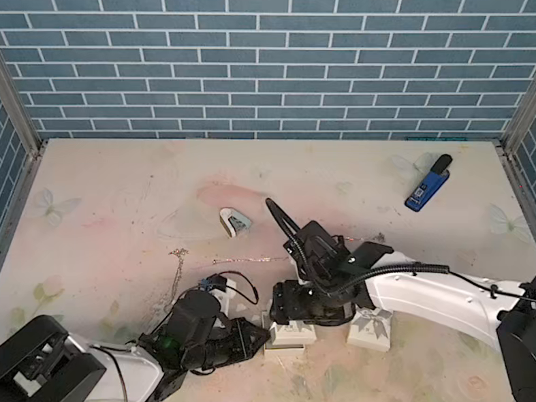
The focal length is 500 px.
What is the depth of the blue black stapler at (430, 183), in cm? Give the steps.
Actual span ≈ 15.8 cm
Edge pixels: (411, 211), (449, 155)
Apparent span = √((449 − 411)² + (211 − 155)²) = 68 px
Distance = focal length × actual span ÷ apparent span = 500 × 15.8 ÷ 68 = 116.2 cm
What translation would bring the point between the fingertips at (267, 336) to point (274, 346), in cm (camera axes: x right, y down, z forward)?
1.1, 1.3, -1.6
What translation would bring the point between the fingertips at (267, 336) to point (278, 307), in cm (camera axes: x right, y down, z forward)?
1.6, -7.0, -8.1
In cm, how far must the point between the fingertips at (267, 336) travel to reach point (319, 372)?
11.1
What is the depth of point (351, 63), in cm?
110.5
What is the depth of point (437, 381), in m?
0.874
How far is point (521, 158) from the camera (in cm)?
125.8
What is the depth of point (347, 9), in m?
1.000
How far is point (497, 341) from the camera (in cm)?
48.6
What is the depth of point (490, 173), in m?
1.195
